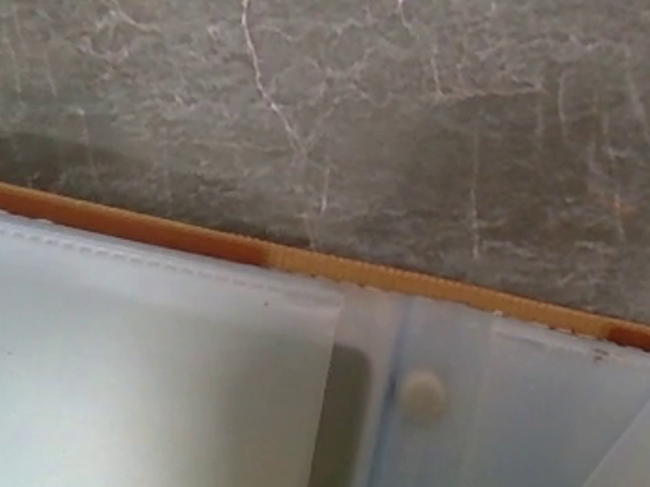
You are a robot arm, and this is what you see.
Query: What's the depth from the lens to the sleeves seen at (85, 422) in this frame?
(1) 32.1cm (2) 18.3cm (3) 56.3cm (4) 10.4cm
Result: (4) 10.4cm
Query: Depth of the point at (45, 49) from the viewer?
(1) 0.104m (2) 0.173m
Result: (1) 0.104m
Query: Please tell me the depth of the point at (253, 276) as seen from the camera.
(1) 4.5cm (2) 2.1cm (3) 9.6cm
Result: (3) 9.6cm
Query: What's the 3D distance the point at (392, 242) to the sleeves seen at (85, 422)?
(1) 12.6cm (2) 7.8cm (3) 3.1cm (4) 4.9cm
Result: (4) 4.9cm
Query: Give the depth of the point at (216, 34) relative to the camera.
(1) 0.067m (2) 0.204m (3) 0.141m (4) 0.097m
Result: (4) 0.097m
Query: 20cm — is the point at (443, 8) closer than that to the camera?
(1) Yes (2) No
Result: (1) Yes
